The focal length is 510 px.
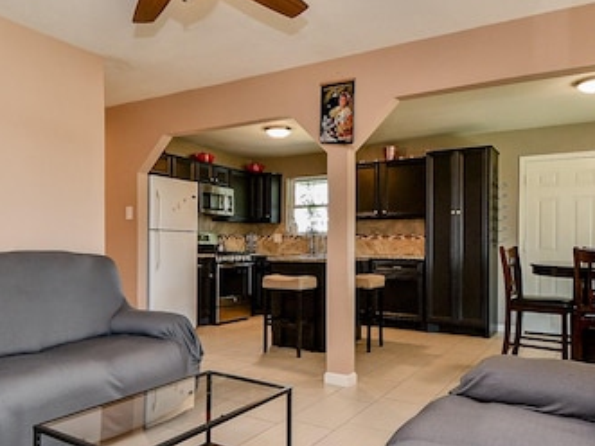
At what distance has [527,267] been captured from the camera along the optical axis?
6.29m

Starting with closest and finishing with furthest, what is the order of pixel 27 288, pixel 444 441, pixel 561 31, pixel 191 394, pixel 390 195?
pixel 444 441, pixel 191 394, pixel 27 288, pixel 561 31, pixel 390 195

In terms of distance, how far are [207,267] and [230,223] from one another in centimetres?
146

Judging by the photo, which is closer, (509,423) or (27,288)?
(509,423)

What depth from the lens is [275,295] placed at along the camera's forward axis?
507 centimetres

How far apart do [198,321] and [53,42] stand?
3745 millimetres

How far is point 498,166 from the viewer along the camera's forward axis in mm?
6543

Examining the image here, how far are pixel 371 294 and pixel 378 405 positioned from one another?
251 cm

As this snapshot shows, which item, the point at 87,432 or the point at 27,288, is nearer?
the point at 87,432

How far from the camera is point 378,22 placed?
3367 mm

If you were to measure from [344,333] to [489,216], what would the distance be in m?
2.98

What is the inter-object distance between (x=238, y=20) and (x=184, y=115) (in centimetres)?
156

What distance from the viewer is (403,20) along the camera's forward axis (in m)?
3.35

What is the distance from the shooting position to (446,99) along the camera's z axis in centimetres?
517

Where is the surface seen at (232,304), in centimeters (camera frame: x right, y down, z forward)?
(-94, 116, 705)

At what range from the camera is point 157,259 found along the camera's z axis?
526 cm

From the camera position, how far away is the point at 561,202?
6208mm

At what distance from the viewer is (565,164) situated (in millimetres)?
6228

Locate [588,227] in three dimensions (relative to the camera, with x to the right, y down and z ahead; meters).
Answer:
(3.23, 0.07, 6.12)

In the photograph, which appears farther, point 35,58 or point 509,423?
point 35,58

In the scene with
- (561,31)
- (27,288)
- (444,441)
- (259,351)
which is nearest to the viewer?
(444,441)

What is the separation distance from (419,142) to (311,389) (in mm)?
4325

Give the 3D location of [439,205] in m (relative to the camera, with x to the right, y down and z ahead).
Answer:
(1.63, -0.19, 6.21)
